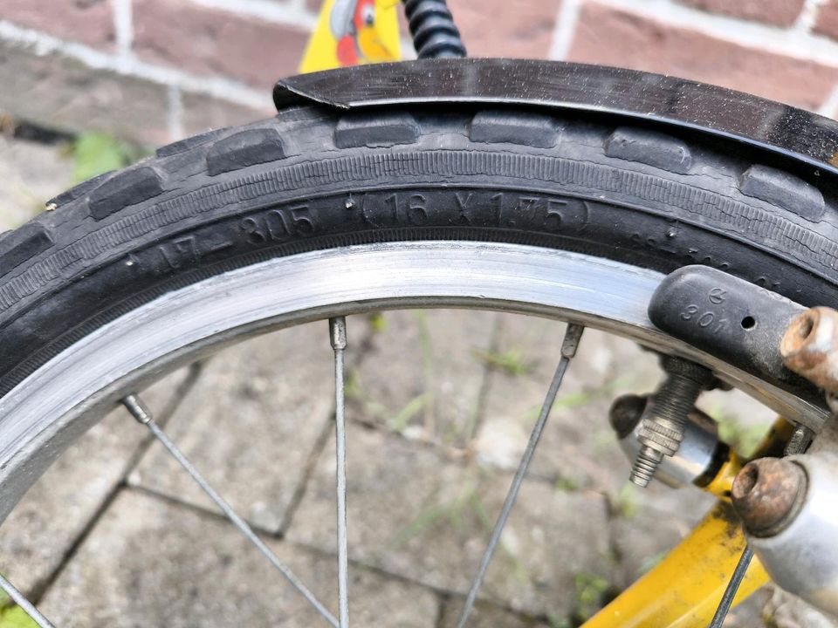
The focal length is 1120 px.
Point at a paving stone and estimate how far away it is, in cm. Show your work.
Location: (456, 523)
Opposite edges: (309, 487), (607, 565)
Apparent size = √((607 − 309)² + (565 − 487)²) = 308 px
Actual size ≈ 19.0 cm
Distance = focal length × actual size / apparent size = 1120 × 19.0 / 308 = 69.1 cm
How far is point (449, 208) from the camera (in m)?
0.463
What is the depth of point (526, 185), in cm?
45.6
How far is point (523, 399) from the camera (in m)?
0.768
